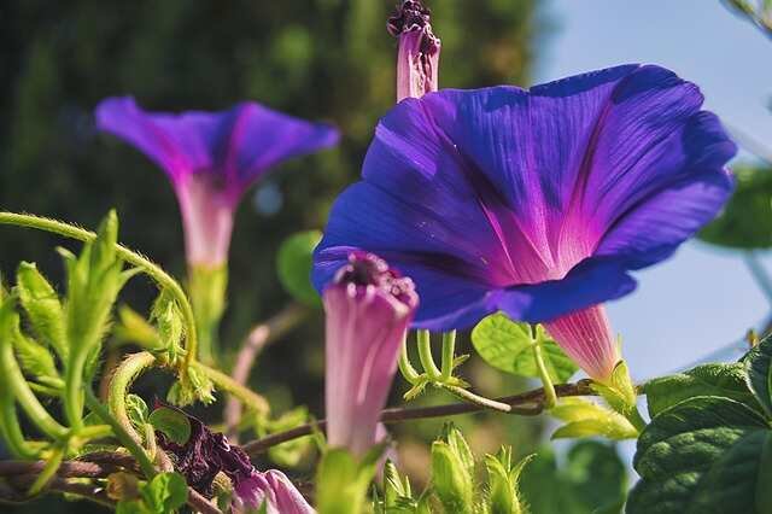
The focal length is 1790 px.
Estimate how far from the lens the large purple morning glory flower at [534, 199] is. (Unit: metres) approximately 0.317 m
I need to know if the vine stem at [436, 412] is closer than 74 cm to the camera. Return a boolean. true
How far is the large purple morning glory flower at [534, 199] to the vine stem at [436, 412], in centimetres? approximately 4.1 cm
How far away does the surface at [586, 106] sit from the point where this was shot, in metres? approximately 0.311 m
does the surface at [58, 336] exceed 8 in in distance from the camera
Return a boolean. true
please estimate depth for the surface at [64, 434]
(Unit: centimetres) approximately 25.6 cm
